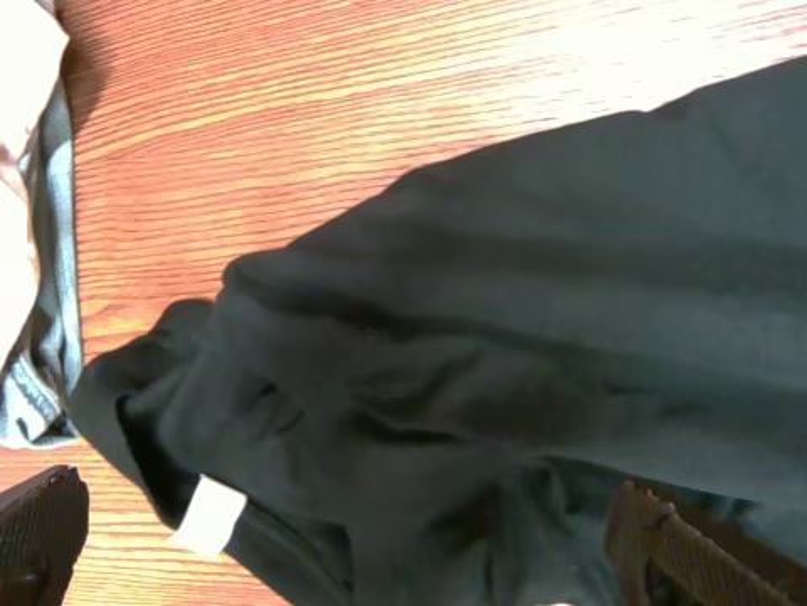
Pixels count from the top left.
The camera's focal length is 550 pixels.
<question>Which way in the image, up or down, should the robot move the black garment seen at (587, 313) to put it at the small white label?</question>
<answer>down</answer>
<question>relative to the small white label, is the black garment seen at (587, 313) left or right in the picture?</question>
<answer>right</answer>
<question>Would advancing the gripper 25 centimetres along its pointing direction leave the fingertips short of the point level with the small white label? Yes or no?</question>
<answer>No.</answer>
